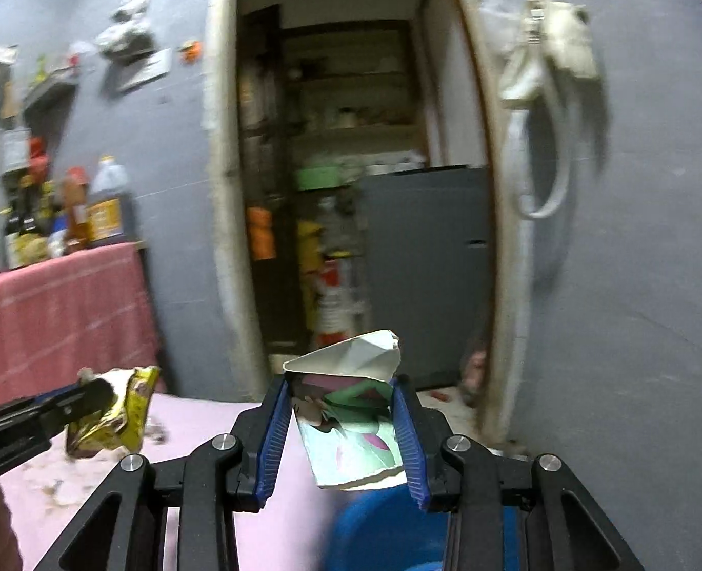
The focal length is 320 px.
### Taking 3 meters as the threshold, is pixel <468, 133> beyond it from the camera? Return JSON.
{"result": false}

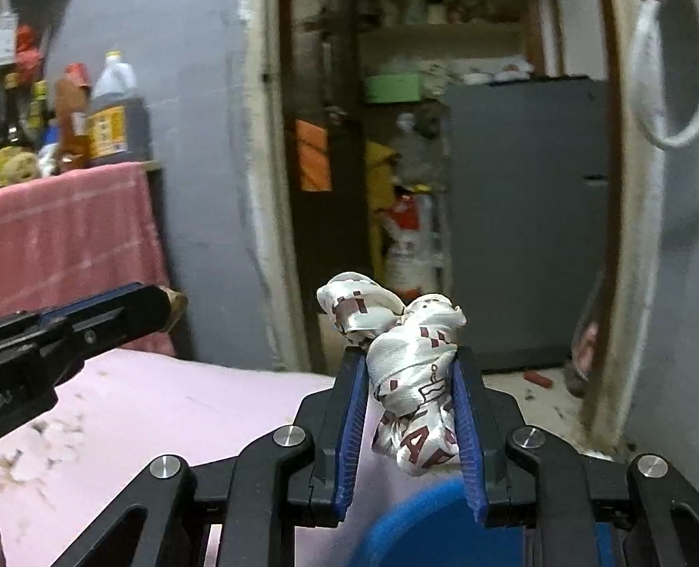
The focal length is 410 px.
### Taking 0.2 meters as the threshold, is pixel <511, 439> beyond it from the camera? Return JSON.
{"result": false}

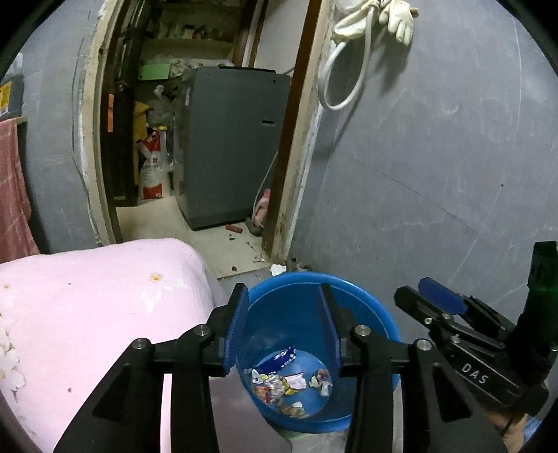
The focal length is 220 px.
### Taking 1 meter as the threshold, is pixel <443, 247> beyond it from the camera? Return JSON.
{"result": false}

